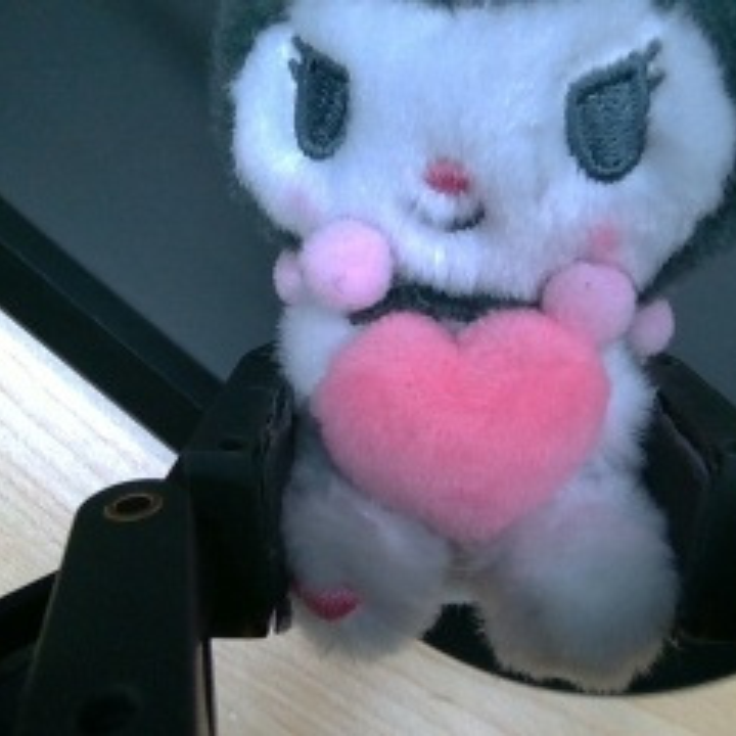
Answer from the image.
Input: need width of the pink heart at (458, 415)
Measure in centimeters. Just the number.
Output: 2.4
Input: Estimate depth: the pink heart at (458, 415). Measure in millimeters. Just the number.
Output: 60
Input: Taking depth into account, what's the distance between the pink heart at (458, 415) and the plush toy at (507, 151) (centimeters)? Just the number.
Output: 2.4
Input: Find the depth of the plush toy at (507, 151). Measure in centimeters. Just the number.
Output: 6.1
